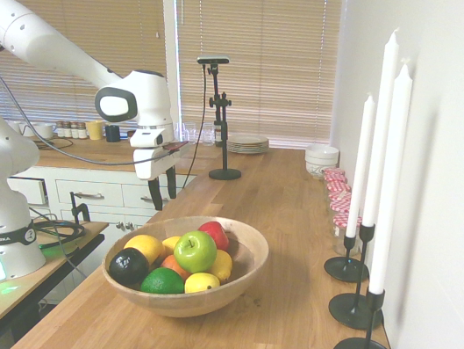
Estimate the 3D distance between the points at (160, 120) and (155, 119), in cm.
1.0
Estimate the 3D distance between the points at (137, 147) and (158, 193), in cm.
12.8
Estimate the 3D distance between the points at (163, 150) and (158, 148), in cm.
5.5
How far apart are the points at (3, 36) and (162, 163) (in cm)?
43.8
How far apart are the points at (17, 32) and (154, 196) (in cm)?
46.5
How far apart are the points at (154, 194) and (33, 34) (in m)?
0.443
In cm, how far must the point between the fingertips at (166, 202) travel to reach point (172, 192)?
4.3
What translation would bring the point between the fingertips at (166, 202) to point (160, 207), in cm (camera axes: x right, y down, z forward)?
0.1, 1.2, -4.7
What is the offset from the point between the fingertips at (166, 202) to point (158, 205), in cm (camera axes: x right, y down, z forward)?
-0.4, 0.5, -5.0
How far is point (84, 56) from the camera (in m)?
0.881
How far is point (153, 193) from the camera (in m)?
0.875
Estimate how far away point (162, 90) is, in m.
0.825
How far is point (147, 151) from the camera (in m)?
0.804
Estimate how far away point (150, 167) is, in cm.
80.8
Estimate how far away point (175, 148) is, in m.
0.961
